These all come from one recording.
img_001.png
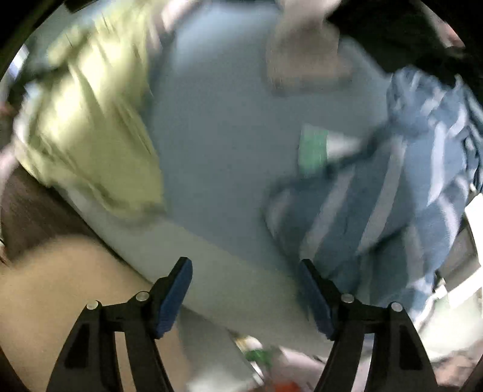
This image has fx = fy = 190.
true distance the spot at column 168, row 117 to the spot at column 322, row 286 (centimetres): 20
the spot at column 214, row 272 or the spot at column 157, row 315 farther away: spot at column 214, row 272
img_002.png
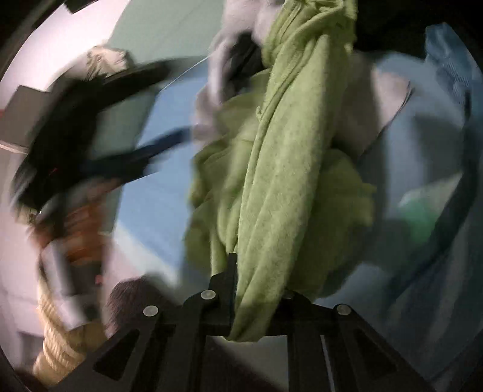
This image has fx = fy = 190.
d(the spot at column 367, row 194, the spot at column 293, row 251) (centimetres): 9
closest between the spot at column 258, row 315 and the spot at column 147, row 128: spot at column 258, row 315
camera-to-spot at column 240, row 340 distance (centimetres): 7
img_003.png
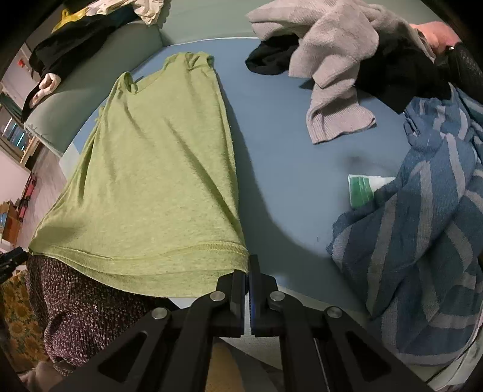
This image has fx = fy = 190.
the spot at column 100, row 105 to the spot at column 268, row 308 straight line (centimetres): 73
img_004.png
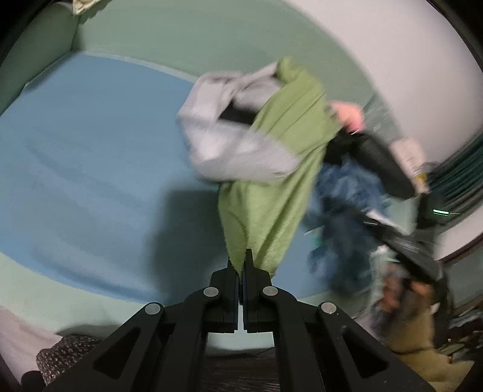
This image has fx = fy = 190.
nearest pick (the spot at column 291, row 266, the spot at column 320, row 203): spot at column 291, row 266
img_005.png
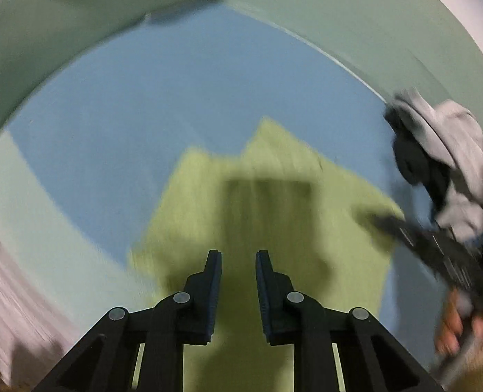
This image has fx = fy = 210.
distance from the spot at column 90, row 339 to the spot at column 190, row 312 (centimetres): 4
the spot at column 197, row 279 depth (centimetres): 9
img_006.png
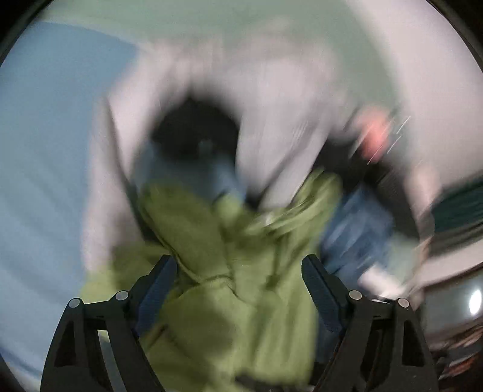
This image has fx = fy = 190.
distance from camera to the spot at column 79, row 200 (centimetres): 14
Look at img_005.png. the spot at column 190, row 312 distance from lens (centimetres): 7
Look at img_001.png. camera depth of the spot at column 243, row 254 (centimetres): 17
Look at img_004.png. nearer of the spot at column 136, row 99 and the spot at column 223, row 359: spot at column 223, row 359
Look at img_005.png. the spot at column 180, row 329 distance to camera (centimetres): 6
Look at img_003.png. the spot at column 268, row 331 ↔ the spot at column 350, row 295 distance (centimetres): 14
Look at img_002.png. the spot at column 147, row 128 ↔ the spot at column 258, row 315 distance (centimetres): 70
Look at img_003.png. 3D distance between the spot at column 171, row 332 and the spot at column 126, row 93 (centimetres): 53
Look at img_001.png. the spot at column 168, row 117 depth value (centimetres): 17
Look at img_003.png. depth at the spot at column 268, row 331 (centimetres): 7
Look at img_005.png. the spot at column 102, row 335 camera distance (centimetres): 5
